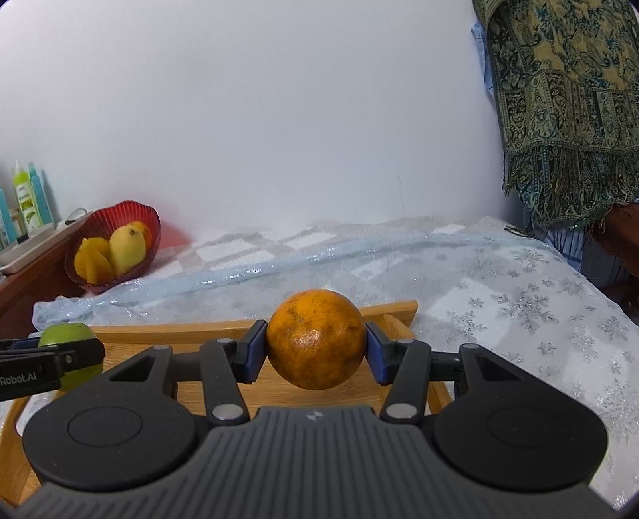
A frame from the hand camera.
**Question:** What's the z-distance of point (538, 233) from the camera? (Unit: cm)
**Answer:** 41.0 cm.

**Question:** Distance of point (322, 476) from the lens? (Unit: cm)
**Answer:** 3.9 cm.

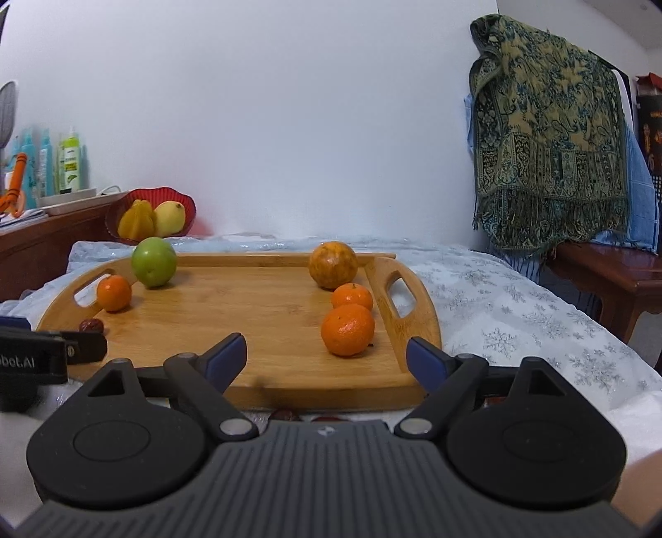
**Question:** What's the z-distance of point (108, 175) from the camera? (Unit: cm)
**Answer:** 71.6 cm.

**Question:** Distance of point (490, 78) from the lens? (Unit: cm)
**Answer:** 59.1 cm.

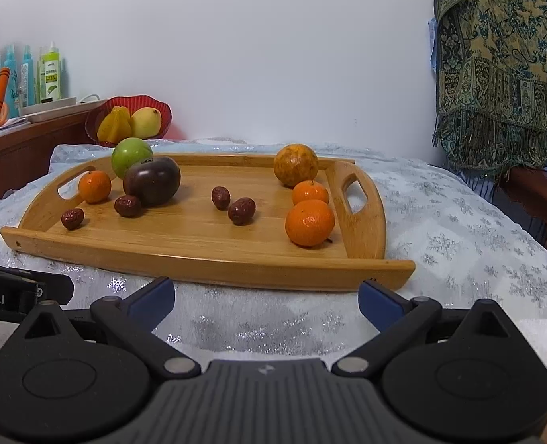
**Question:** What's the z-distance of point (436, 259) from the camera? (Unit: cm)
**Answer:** 24.5 cm.

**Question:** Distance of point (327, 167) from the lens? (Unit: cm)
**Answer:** 41.2 cm.

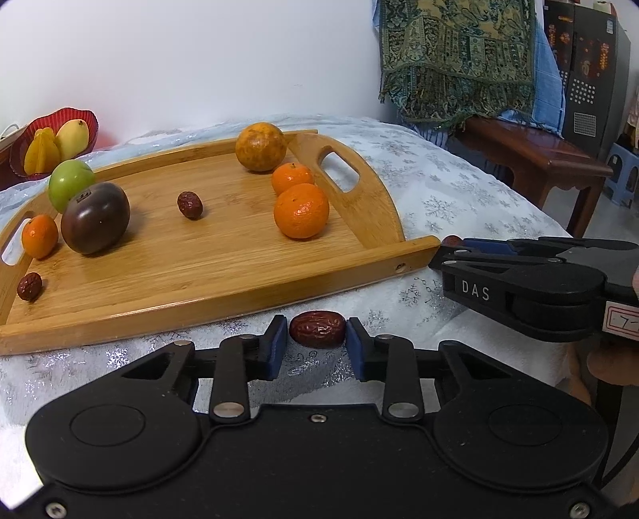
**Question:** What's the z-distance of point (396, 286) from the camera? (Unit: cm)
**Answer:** 19.5 cm.

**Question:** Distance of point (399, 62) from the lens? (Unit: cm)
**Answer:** 59.0 cm.

